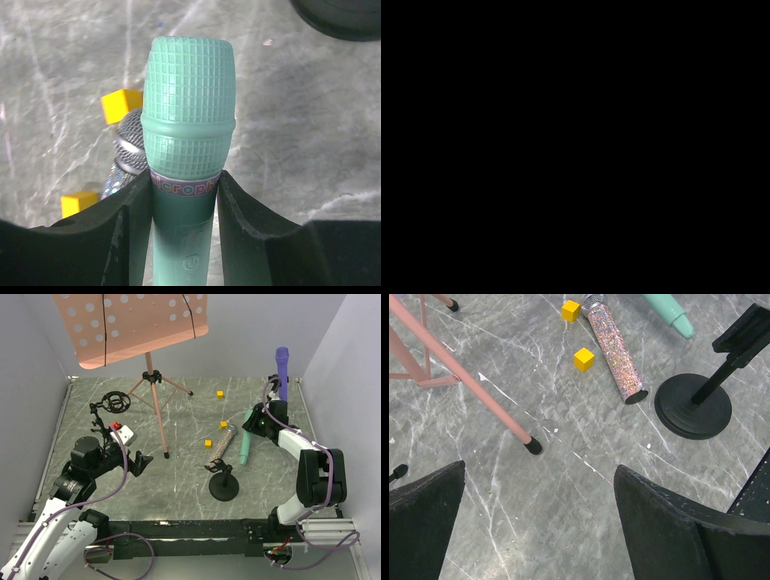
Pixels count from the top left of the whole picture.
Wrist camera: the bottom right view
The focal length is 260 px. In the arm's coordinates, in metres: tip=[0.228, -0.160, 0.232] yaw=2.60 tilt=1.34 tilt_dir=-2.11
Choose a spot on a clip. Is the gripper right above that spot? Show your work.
Clip: pixel (753, 327)
Going straight down, the gripper lands at: (550, 523)
Error right in the picture ~ 0.193 m
Error up in the picture ~ 0.148 m
Picture right, in the arm's axes = (cos(yaw), sin(yaw)) = (cos(2.60), sin(2.60)) = (-0.857, 0.516)
Picture up, in the arm's axes = (-sin(yaw), cos(yaw)) = (-0.516, -0.857)
Move = error right * picture right + error up * picture up = 0.193 * (-0.857, 0.516) + 0.148 * (-0.516, -0.857) = (-0.242, -0.027) m
Target = tip + move = (0.228, -0.160) + (-0.242, -0.027) = (-0.014, -0.187) m
Distance to move = sqrt((-0.242)**2 + (-0.027)**2) = 0.244 m
Lined up (within 0.02 m)? 0.244 >= 0.02, so no
